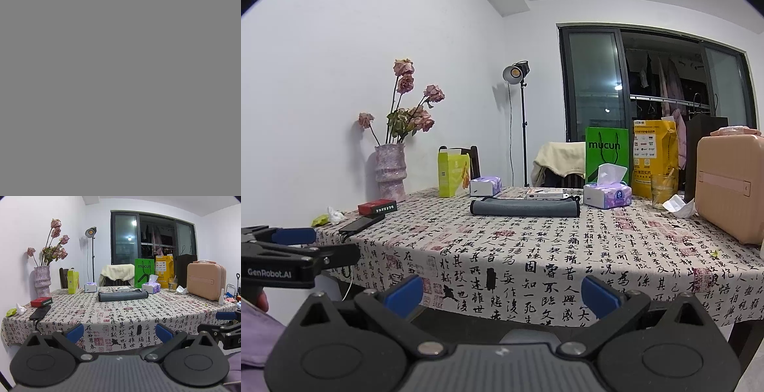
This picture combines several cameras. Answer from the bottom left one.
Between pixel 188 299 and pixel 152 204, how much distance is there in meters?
2.724

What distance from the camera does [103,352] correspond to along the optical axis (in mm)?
380

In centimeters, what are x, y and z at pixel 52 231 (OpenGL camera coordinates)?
(-42.9, 41.6, -53.2)

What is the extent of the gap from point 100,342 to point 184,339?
0.355 meters

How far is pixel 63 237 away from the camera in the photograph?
2.229 feet

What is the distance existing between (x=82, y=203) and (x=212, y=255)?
3688mm

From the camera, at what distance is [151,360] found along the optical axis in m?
0.055

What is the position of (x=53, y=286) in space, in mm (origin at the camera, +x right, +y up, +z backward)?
(-668, 103, -995)

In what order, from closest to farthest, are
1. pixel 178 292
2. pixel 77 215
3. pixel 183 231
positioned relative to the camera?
pixel 178 292 → pixel 77 215 → pixel 183 231

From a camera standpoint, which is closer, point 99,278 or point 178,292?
point 178,292

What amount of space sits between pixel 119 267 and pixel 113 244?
833mm

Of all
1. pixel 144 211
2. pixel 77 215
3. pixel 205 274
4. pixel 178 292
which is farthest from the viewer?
pixel 144 211

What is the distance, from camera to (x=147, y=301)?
592 mm

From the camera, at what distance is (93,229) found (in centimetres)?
177.1

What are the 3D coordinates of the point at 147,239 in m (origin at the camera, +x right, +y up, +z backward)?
(0.895, 1.868, -3.288)

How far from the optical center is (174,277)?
1016mm

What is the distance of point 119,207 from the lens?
1.986 meters

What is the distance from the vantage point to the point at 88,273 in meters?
2.062

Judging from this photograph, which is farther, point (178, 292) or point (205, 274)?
point (178, 292)

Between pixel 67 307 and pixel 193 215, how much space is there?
3.745 meters

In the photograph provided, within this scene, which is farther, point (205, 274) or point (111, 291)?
point (111, 291)

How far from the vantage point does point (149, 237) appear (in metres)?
3.276

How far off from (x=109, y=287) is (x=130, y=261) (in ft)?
5.300
